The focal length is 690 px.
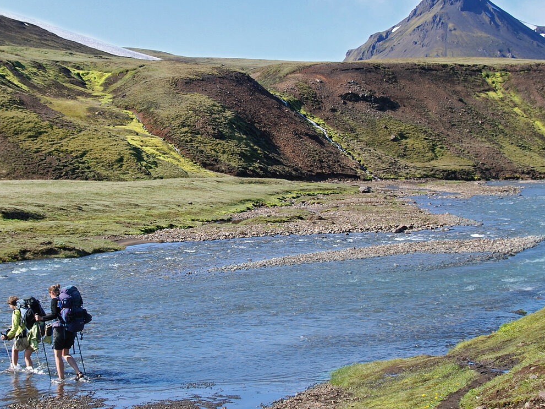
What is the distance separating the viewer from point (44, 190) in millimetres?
70704

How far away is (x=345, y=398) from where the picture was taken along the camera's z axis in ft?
62.5

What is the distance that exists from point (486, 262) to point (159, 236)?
24.7 m

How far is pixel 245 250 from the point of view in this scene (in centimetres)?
5000

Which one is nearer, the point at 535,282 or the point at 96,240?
the point at 535,282

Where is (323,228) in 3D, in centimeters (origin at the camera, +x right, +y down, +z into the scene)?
(424, 206, 6061)

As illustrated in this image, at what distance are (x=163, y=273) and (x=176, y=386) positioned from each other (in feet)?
65.0

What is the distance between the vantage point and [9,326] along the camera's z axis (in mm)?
27658

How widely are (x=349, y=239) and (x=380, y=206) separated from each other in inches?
927

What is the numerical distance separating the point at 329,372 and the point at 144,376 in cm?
580

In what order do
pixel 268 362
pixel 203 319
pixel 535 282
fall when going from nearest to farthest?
1. pixel 268 362
2. pixel 203 319
3. pixel 535 282

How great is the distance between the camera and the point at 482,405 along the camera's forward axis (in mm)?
14515

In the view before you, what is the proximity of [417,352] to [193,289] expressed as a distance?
1418 cm

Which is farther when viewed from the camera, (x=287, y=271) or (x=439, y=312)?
(x=287, y=271)

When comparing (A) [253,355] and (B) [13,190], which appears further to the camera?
(B) [13,190]

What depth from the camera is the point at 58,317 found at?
68.6 feet

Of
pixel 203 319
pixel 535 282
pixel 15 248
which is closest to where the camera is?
pixel 203 319

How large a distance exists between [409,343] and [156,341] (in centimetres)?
933

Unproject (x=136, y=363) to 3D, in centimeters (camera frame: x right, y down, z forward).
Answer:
(-462, 537, 2313)

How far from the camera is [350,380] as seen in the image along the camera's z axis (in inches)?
824

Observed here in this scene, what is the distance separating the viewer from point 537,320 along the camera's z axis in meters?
24.2

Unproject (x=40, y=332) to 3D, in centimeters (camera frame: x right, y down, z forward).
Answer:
(-747, 414, 2171)

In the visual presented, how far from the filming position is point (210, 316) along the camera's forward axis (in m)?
30.2
